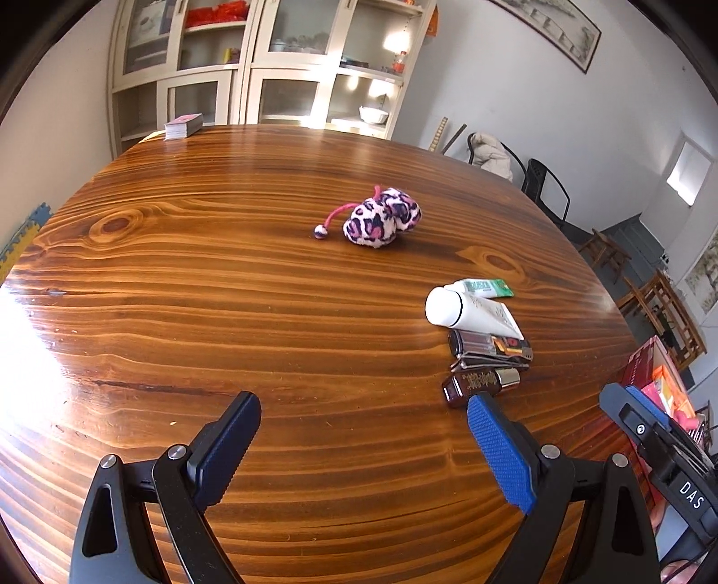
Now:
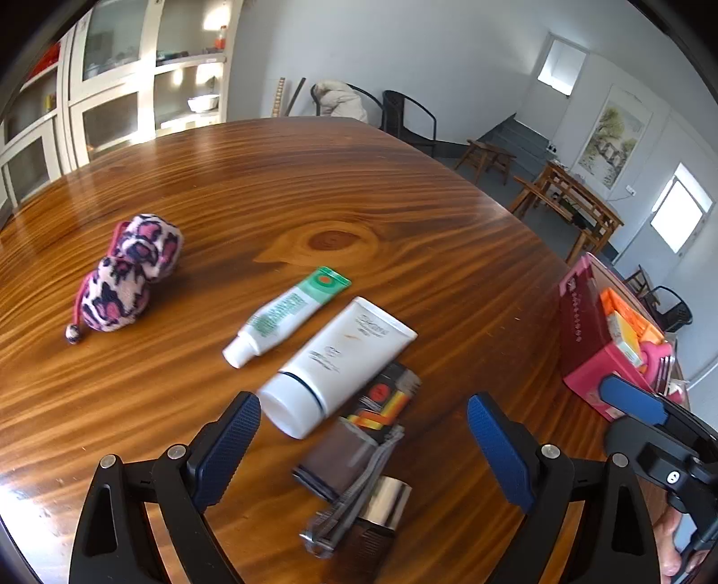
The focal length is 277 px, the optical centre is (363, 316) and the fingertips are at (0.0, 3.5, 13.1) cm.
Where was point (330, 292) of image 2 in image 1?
[503, 293]
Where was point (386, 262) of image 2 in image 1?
[528, 289]
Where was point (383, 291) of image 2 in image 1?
[524, 302]
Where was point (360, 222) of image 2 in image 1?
[515, 259]
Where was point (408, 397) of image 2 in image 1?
[523, 356]
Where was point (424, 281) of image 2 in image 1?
[546, 309]
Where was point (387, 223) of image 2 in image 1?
[530, 267]
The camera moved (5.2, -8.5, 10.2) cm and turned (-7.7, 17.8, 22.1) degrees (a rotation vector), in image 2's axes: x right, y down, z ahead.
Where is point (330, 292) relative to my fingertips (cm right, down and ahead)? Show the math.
Same point in image 1: (503, 293)
Lens distortion: too large to triangulate
Depth by eye ≈ 17.8 cm
Right of the camera = (x − centre x) × depth / focal length = (330 − 363) × 17.8 / 277 = -2.1 cm
Down from the camera = (y − centre y) × depth / focal length = (292 − 316) × 17.8 / 277 = -1.5 cm
Offset = (right, down, depth) − fingertips = (-2.1, -1.5, 17.8) − (0.0, 3.5, 13.1) = (-2.1, -5.0, 4.7) cm
If I closed now, would that point be between the fingertips? no
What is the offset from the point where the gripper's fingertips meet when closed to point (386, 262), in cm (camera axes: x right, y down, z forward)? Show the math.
Same point in image 1: (528, 289)
Lens distortion: too large to triangulate
Depth by eye ≈ 22.1 cm
Right of the camera = (x − centre x) × depth / focal length = (386 − 363) × 22.1 / 277 = 1.8 cm
Down from the camera = (y − centre y) × depth / focal length = (262 − 316) × 22.1 / 277 = -4.3 cm
Offset = (right, down, depth) − fingertips = (1.8, -4.3, 22.1) − (0.0, 3.5, 13.1) = (1.8, -7.8, 9.0) cm
If I closed now, would that point be between the fingertips? no
